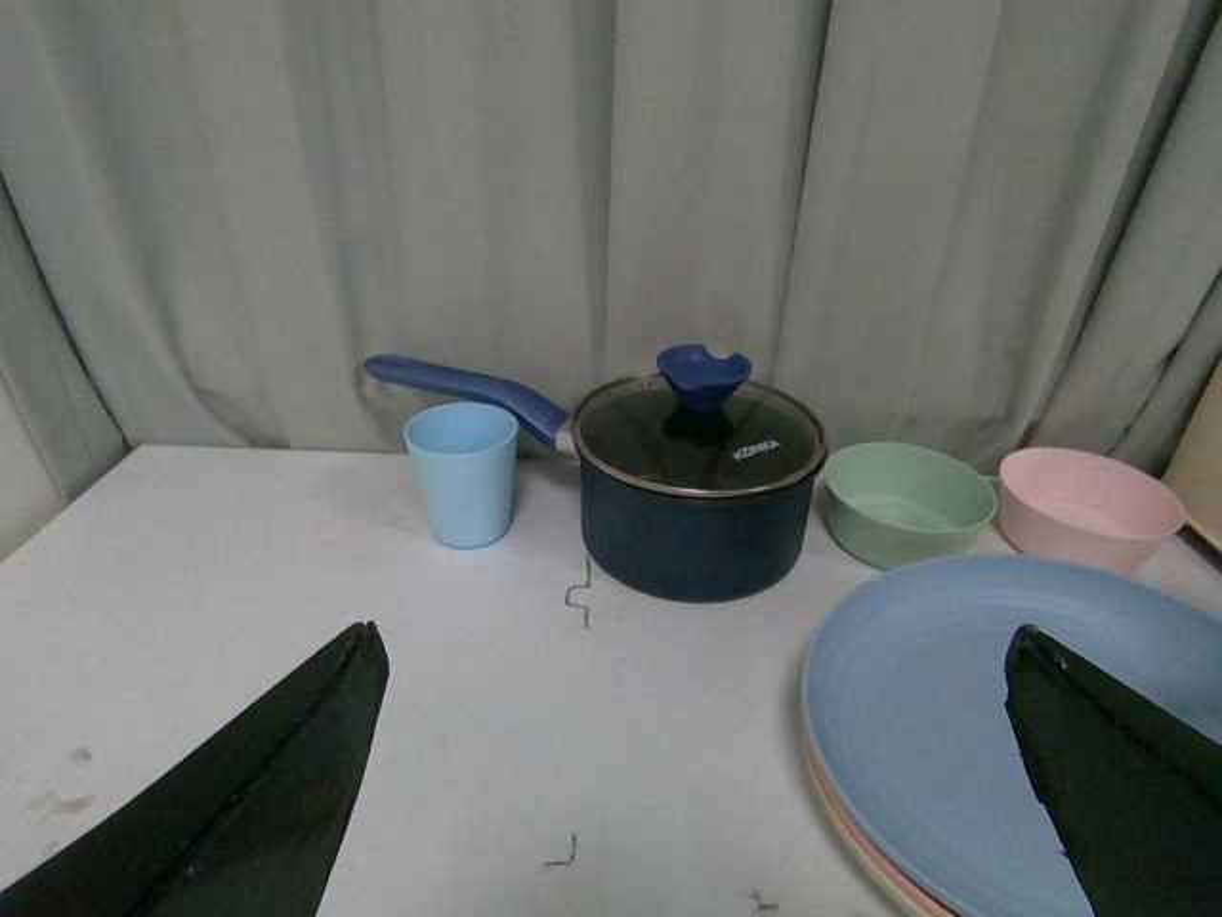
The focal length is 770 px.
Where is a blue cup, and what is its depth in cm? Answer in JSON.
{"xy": [468, 497], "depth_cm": 51.0}
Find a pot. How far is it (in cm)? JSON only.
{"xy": [697, 430], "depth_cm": 50.2}
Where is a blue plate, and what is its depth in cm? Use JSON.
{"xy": [909, 734], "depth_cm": 39.6}
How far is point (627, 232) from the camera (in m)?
0.513
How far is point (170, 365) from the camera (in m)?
0.586
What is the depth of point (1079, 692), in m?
0.085
